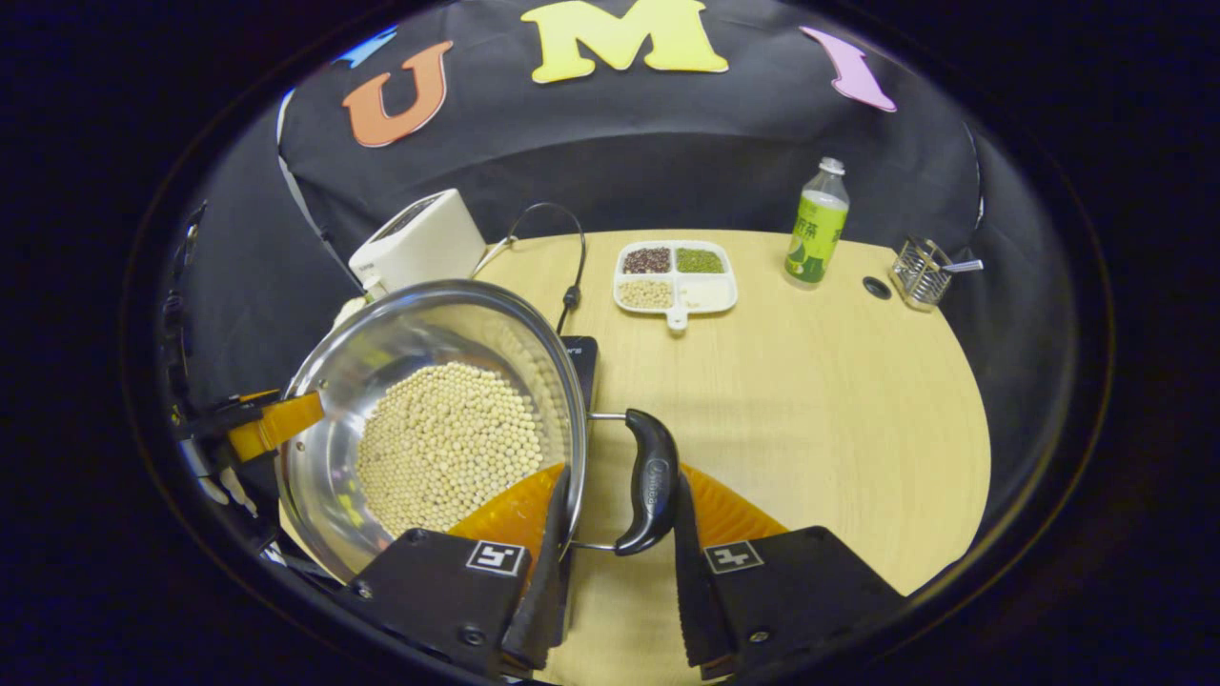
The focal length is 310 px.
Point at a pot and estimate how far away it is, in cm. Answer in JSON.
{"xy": [410, 333], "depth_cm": 22.0}
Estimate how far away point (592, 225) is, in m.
0.59
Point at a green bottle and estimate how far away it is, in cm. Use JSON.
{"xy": [814, 224], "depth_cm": 28.0}
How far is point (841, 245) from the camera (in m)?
0.42
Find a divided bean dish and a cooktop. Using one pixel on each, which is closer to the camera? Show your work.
Divided bean dish: at (675, 276), depth: about 38.2 cm
Cooktop: at (581, 357), depth: about 27.8 cm
Compare the depths: 27.8 < 38.2
Answer: cooktop
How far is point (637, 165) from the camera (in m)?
0.47
